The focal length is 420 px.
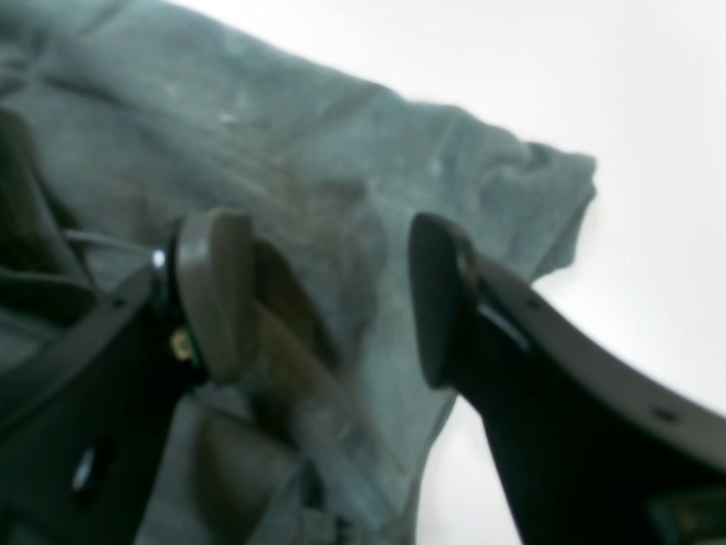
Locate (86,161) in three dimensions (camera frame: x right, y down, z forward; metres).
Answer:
(-0.085, -0.034, 0.120)

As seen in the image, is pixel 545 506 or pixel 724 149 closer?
pixel 545 506

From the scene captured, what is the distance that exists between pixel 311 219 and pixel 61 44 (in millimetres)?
93

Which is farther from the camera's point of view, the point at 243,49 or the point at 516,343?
the point at 243,49

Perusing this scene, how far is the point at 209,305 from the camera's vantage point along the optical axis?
0.080 metres

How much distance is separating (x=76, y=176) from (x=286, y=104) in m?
0.068

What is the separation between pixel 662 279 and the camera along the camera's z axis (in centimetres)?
14.9

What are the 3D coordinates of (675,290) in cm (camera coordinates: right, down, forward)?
(10.6, 0.6, 15.0)

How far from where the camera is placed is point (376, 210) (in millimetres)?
126

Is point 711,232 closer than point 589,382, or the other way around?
point 589,382

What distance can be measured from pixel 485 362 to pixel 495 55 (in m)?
0.107

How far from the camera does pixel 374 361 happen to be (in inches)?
4.84

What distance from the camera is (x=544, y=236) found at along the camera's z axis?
125 millimetres

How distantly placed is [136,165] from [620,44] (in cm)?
16.2

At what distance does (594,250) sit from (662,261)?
2.4 centimetres

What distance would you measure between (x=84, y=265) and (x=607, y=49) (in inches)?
7.12

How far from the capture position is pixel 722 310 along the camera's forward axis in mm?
152

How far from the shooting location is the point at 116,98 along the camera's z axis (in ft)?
0.393

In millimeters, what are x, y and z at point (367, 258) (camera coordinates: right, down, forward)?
(1, -4, 125)

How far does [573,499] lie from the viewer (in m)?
0.063

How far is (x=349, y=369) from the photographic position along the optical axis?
122 mm
